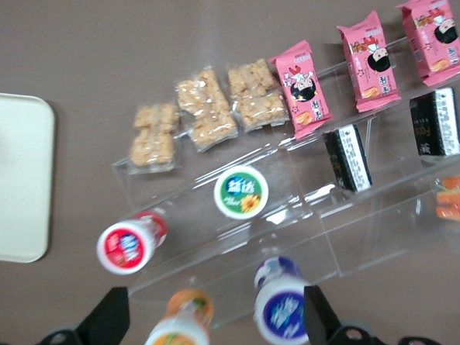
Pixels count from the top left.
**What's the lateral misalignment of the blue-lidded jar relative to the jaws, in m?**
0.046 metres right

